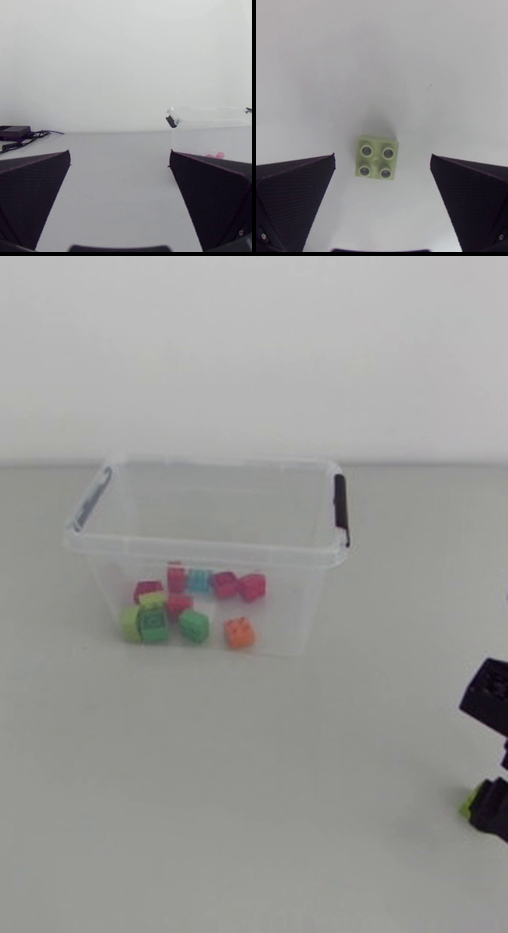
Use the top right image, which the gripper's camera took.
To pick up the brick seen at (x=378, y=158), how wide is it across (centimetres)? 3
